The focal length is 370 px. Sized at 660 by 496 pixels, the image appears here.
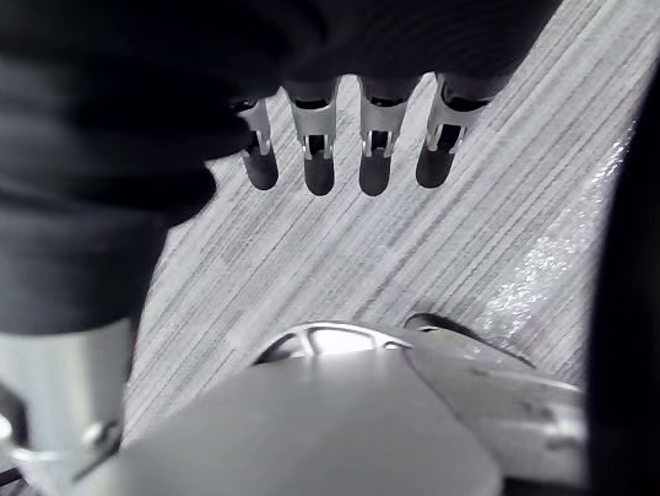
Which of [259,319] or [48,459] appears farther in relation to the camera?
[259,319]

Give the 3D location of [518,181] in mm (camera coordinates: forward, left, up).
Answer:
(556, -272, 97)

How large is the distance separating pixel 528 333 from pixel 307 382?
0.504 metres

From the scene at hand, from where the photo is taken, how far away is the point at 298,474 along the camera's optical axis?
7.9cm

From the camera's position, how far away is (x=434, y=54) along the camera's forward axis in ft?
0.260

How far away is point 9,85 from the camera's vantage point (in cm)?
4.0

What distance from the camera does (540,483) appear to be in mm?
83

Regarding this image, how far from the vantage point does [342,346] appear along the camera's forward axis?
7.01 inches

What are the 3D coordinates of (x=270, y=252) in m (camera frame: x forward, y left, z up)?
(0.633, 0.103, -0.007)

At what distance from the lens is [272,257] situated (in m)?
0.631

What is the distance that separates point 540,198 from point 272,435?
1.852 feet

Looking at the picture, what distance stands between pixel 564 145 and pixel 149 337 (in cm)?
74.9

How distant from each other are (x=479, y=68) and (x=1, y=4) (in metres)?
0.085

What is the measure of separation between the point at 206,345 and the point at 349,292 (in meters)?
0.272

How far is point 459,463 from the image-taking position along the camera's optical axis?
83mm

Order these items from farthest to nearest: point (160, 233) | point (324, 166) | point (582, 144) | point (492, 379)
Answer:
point (582, 144)
point (324, 166)
point (492, 379)
point (160, 233)

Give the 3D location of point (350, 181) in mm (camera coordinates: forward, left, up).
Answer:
(608, -33, 110)

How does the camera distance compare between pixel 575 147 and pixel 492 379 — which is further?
pixel 575 147

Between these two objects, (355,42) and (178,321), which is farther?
(178,321)

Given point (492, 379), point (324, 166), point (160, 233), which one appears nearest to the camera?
point (160, 233)

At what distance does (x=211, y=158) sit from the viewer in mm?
61

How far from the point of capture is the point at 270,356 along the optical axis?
169 mm

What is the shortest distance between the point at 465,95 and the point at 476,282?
475 mm
